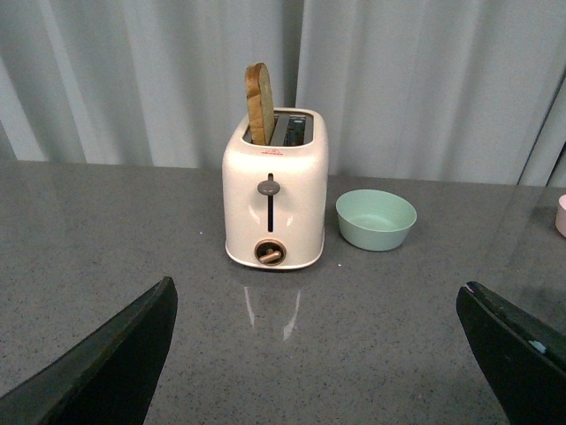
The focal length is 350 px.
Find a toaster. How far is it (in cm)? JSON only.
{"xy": [274, 183], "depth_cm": 38.0}
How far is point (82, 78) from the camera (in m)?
0.652
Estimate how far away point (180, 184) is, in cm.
69.5
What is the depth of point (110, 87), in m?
0.679
